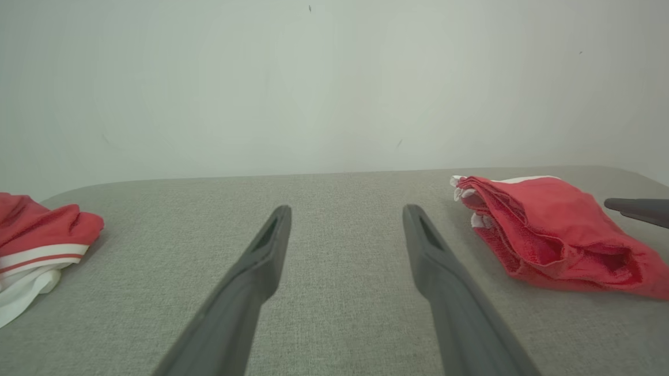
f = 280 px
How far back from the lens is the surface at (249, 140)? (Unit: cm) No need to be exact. The depth is 58 cm.
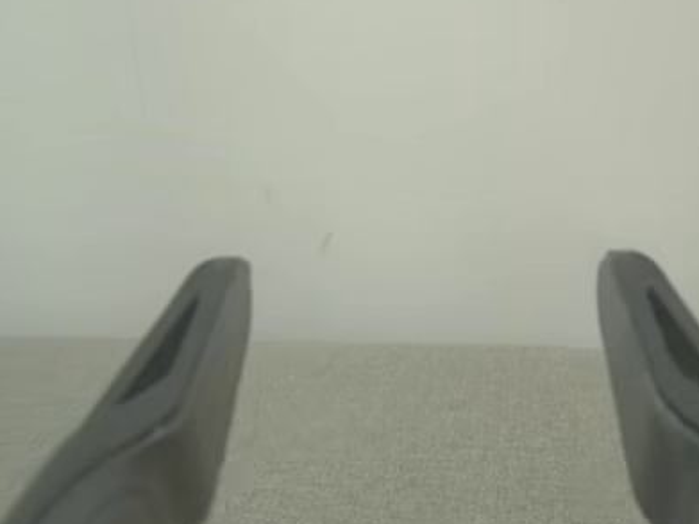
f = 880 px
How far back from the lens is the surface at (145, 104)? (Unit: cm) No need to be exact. The depth is 59 cm.
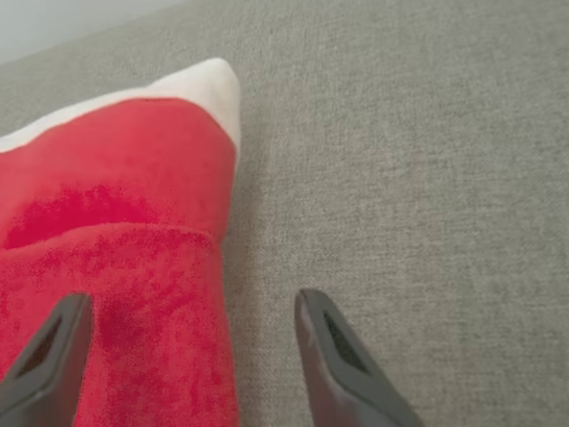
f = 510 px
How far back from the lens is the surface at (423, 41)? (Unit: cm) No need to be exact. The depth is 22 cm.
